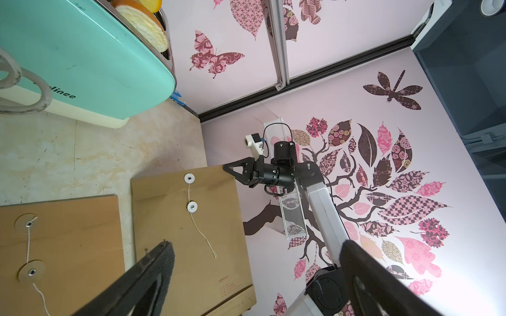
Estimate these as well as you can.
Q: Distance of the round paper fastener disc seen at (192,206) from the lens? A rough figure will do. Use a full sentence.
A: The image puts the round paper fastener disc seen at (192,206) at a depth of 42 cm.
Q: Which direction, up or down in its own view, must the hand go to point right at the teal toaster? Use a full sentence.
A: In image space, the end effector points at the teal toaster after moving up.
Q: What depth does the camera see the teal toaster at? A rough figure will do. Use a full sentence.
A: Seen from the camera, the teal toaster lies at a depth of 20 cm.
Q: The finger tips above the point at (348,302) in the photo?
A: Yes.
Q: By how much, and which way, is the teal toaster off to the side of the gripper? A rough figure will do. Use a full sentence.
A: The TCP must translate sideways to align with the teal toaster, by 21 cm to the left.
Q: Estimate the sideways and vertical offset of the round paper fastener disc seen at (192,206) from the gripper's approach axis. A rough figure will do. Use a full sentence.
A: The in-plane displacement from the gripper axis to the round paper fastener disc seen at (192,206) amounts to 15 cm to the left and 21 cm down.
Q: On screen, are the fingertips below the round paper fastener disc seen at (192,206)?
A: Yes.
